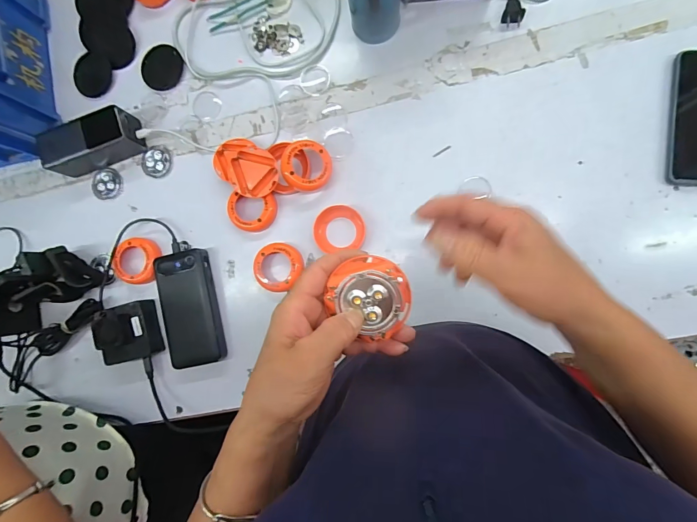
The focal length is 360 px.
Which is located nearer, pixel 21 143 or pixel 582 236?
pixel 582 236

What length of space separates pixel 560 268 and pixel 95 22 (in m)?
0.718

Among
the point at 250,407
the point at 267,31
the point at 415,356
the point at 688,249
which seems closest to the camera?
the point at 250,407

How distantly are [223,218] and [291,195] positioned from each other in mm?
104

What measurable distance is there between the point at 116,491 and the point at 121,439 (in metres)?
0.061

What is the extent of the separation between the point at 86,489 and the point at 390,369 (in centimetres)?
39.6

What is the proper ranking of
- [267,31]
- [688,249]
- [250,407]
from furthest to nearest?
[267,31] → [688,249] → [250,407]

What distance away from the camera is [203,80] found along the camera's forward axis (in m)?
0.534

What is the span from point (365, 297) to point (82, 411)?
47.7cm

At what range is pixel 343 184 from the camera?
0.491 metres

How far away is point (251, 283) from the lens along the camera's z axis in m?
0.509

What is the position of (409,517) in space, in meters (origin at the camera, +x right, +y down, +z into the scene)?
(0.033, 0.139, 0.195)

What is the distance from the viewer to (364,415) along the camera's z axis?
253 millimetres

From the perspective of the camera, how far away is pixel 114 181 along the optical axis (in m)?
0.544

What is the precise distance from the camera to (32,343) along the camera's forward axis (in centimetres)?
53.8

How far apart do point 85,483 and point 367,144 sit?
1.753 feet

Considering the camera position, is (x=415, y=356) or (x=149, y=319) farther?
(x=149, y=319)

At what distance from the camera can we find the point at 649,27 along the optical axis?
17.58 inches

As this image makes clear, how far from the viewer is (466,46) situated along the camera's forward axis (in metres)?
0.476

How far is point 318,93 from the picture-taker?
0.504 meters

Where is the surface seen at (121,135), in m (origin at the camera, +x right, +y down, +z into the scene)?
(-0.312, -0.173, 0.498)

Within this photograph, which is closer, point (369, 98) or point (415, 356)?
point (415, 356)

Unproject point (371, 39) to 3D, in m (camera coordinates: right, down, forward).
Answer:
(0.031, -0.300, 0.489)
